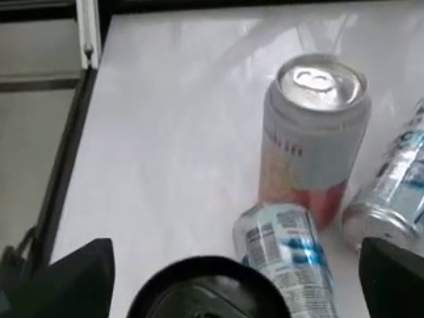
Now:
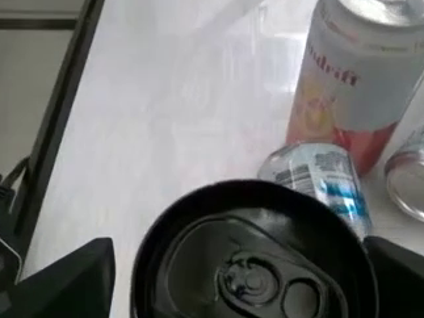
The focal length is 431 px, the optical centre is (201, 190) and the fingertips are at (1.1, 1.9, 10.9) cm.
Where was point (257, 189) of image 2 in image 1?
[214, 263]
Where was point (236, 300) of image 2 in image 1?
out of view
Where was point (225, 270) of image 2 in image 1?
out of view
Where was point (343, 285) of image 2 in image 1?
out of view
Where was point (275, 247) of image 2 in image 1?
[224, 305]
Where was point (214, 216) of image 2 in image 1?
[183, 283]
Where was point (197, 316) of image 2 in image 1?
out of view
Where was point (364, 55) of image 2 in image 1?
[304, 134]
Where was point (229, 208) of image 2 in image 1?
[193, 276]
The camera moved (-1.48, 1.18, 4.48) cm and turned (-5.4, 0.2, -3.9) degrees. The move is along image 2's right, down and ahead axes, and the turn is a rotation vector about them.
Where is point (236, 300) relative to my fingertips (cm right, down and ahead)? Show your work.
Same point in image 1: out of view, so can't triangulate
Depth by eye ≈ 9.5 cm
Right of the camera = (x - centre x) · depth / focal length = (236 - 201) · 9.5 / 431 = 0.8 cm
Down from the camera = (y - centre y) · depth / focal length = (300 - 190) · 9.5 / 431 = 2.4 cm
From the fingertips = (right, down, depth) - fingertips = (0.8, 2.4, 9.5) - (1.1, 1.9, 10.9) = (-0.3, 0.5, -1.4) cm
Is that point where the fingertips would close? yes
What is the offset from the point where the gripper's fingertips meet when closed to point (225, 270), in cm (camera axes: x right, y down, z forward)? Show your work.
Same point in image 1: out of view, so can't triangulate
Depth by eye ≈ 9.9 cm
Right of the camera = (x - centre x) · depth / focal length = (225 - 201) · 9.9 / 431 = 0.6 cm
Down from the camera = (y - centre y) · depth / focal length = (270 - 190) · 9.9 / 431 = 1.8 cm
From the fingertips = (right, down, depth) - fingertips = (0.6, 1.8, 9.9) - (1.1, 1.9, 10.9) = (-0.5, -0.1, -1.0) cm
Is that point where the fingertips would close? yes
